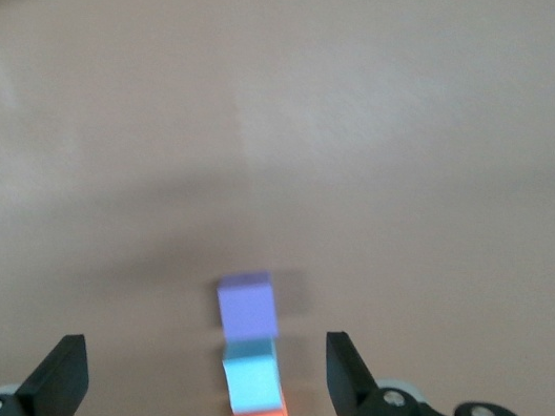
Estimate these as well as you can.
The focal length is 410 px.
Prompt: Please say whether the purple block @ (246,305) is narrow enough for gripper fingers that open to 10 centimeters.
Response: yes

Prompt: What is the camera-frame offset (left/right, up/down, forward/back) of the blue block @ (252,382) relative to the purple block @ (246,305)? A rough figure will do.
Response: right: 1 centimeter; down: 9 centimeters; forward: 1 centimeter

